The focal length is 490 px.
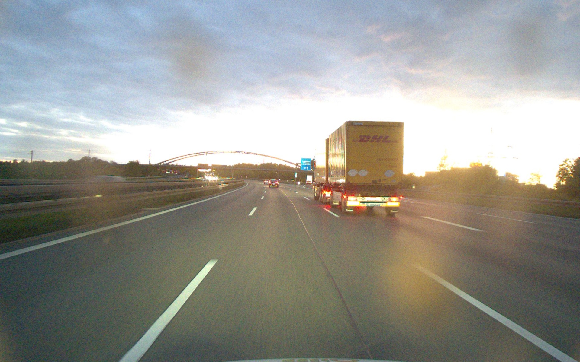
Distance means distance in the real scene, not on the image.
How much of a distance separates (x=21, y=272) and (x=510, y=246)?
1002 cm

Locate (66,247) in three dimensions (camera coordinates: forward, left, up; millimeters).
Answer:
(10235, 4802, -1394)

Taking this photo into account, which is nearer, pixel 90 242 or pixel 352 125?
pixel 90 242

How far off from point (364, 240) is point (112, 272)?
252 inches

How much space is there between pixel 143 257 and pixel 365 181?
1239cm

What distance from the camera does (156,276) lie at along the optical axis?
7557 millimetres

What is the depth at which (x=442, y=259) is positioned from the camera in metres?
9.38

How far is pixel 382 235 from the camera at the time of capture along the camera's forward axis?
43.9 ft

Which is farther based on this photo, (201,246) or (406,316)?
(201,246)

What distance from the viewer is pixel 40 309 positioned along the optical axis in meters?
5.51

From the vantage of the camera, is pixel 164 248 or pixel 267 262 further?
pixel 164 248

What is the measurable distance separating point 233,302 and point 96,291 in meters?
1.92

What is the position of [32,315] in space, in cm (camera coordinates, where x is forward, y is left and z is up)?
(533, 286, -144)

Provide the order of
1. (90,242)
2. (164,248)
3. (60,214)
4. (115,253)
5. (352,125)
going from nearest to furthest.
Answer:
(115,253), (164,248), (90,242), (60,214), (352,125)

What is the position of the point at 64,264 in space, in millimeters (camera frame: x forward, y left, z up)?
(8383, 3965, -1422)

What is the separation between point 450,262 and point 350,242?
130 inches

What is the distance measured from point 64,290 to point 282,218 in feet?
40.8

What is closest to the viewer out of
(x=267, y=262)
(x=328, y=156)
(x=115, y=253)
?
(x=267, y=262)

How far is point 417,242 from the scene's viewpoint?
468 inches

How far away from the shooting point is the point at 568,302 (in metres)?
6.12

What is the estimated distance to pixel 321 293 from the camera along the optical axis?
652 centimetres

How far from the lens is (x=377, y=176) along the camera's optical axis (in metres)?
20.1

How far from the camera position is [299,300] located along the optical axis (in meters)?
6.15
